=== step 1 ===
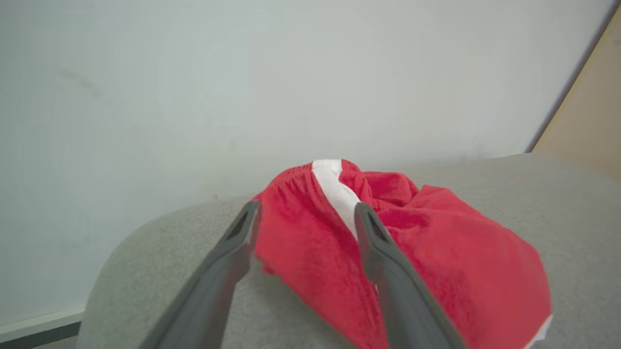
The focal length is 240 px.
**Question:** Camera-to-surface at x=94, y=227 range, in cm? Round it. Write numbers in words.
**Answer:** thirty-three centimetres

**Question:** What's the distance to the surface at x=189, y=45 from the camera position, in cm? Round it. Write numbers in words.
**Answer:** twenty-seven centimetres

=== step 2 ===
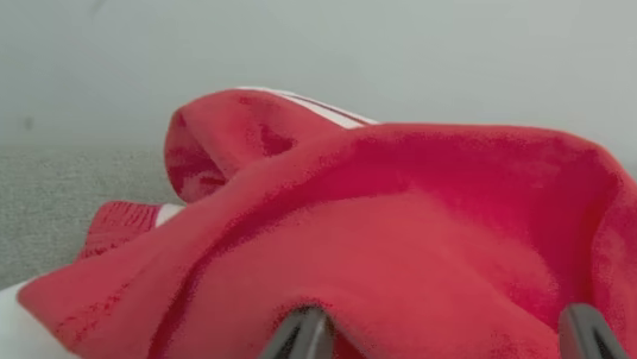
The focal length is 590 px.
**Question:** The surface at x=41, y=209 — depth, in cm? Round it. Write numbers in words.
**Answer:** twenty-four centimetres

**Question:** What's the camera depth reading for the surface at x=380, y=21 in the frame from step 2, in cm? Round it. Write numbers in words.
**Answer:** forty-three centimetres

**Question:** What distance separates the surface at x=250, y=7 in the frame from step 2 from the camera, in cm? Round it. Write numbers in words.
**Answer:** forty centimetres

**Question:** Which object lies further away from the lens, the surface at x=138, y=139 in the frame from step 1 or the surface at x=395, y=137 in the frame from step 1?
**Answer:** the surface at x=395, y=137 in the frame from step 1

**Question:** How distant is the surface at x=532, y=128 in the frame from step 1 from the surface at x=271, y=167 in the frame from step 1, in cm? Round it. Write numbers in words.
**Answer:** eighty-six centimetres

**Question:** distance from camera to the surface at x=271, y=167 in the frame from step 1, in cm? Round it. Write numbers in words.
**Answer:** forty-one centimetres

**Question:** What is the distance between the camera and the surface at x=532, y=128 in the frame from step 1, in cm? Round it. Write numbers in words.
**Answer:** seventy-two centimetres

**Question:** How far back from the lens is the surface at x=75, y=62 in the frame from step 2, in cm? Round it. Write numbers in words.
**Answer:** forty centimetres

